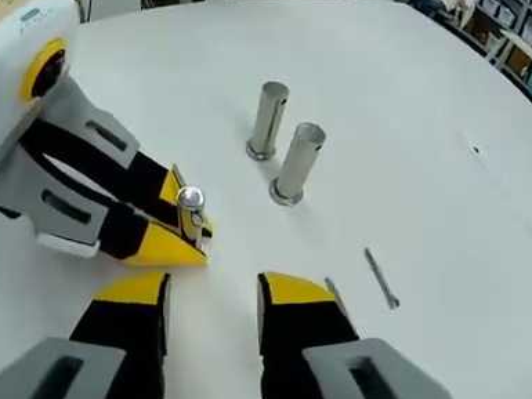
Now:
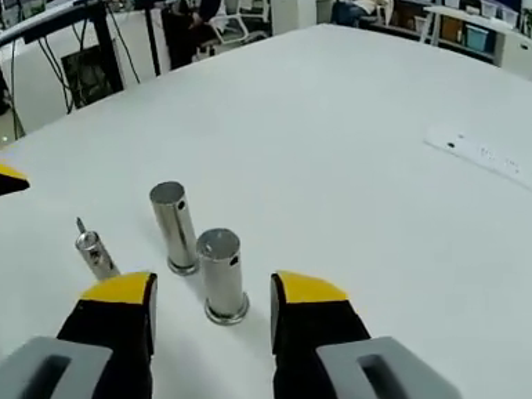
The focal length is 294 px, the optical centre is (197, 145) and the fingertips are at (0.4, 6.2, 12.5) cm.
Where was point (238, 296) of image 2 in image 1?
[300, 185]
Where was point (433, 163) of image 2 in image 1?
[456, 158]
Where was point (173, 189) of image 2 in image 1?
[281, 88]
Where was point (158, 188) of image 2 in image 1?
[268, 84]
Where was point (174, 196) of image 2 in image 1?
[281, 93]
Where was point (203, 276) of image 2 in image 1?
[284, 156]
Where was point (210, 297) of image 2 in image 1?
[280, 177]
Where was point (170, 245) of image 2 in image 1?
[257, 133]
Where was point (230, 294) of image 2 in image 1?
[297, 180]
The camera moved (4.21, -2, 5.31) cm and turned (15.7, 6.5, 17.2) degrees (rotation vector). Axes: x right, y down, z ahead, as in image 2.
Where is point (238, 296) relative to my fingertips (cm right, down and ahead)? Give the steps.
Match in image 1: (300, 185)
Lens distortion: too large to triangulate
Depth ≈ 13.8 cm
Right of the camera ≈ 2.1 cm
Down from the camera ≈ 7.9 cm
From the fingertips = (right, down, depth) − fingertips = (2.1, 7.9, 13.8) − (0.4, 6.2, 12.5) = (1.7, 1.7, 1.3) cm
Between the fingers? maybe
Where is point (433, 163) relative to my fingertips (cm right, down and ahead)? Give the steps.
Match in image 1: (456, 158)
Lens distortion: too large to triangulate
Depth ≈ 22.7 cm
Right of the camera ≈ 24.0 cm
Down from the camera ≈ 1.8 cm
From the fingertips = (right, down, depth) − fingertips = (24.0, 1.8, 22.7) − (0.4, 6.2, 12.5) = (23.6, -4.4, 10.2) cm
Between the fingers? no
